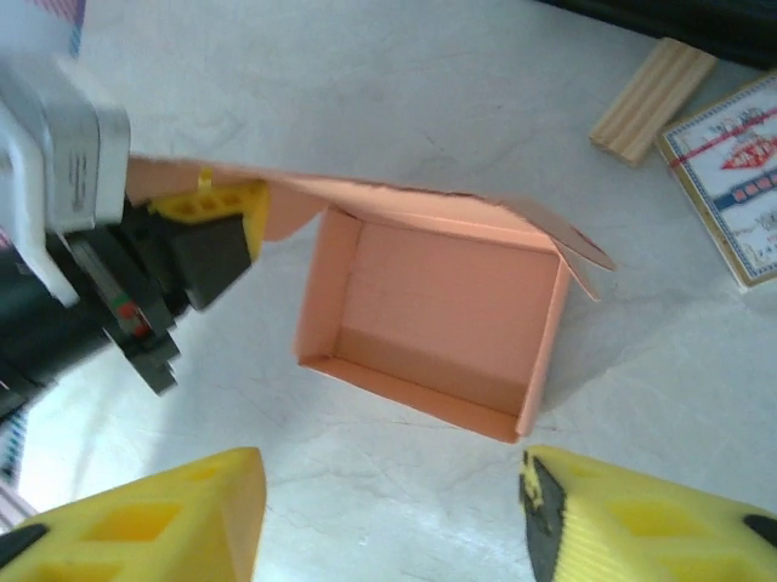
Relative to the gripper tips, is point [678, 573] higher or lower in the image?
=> Point [678, 573] is lower in the image.
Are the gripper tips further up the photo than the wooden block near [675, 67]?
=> No.
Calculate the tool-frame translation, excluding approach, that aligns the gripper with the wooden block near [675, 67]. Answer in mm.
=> Go 146 millimeters to the right and 69 millimeters up.
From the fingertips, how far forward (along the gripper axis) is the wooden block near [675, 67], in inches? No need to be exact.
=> Looks like 8 inches.
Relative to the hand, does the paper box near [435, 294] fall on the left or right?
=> Looks like right.
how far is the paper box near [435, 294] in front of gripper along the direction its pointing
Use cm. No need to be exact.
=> 21 centimeters from the fingertips.
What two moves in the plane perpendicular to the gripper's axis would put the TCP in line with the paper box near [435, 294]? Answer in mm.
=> To center the paper box near [435, 294] on the tool axis, the gripper moves 32 millimeters to the right and 66 millimeters down.
